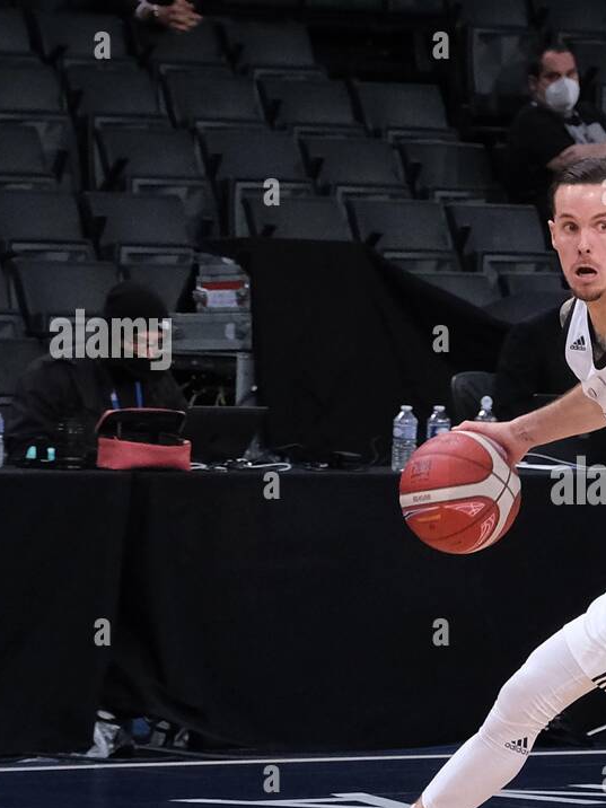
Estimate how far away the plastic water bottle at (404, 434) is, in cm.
822.7
